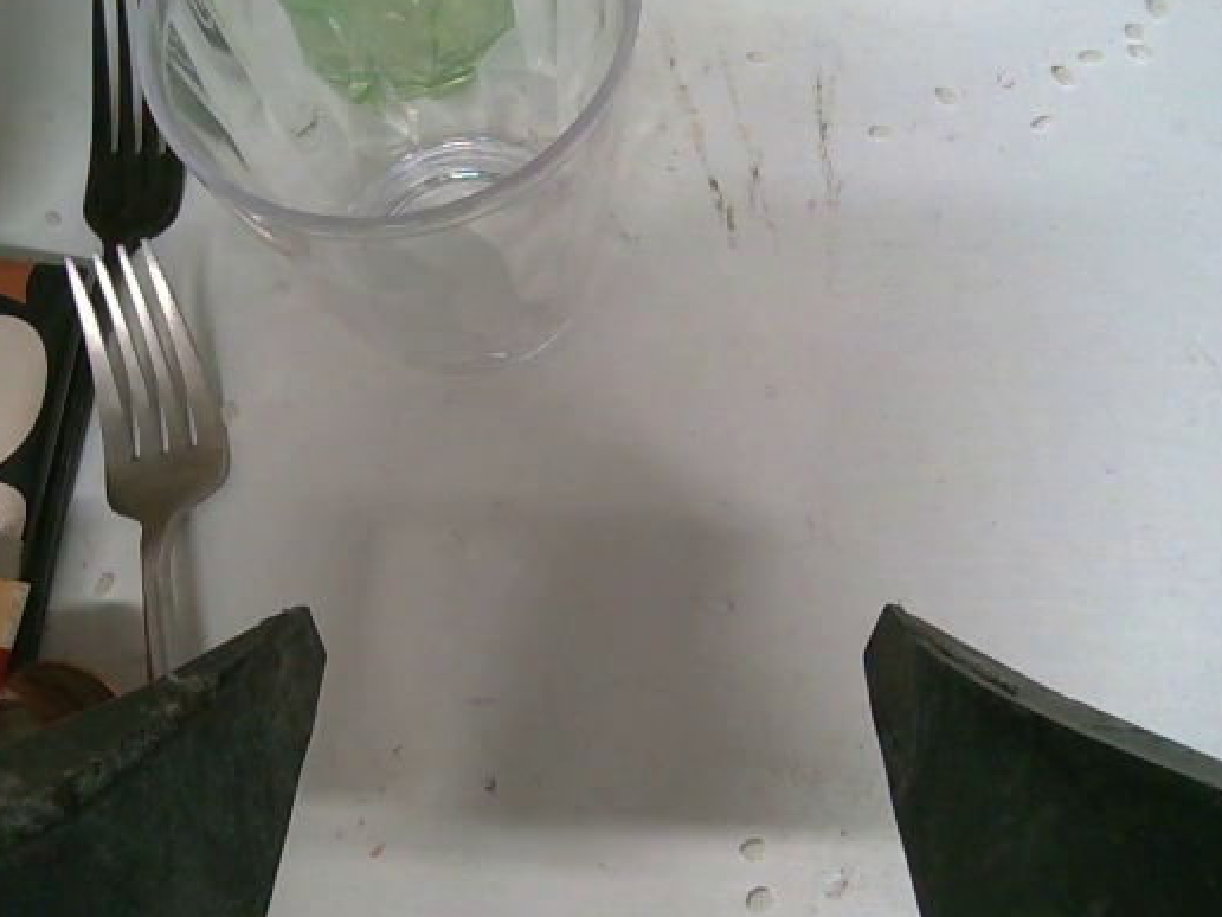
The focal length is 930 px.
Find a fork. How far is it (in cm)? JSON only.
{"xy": [155, 404], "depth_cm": 20.0}
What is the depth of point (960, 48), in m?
0.21
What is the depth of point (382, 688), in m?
0.18
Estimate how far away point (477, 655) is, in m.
0.18
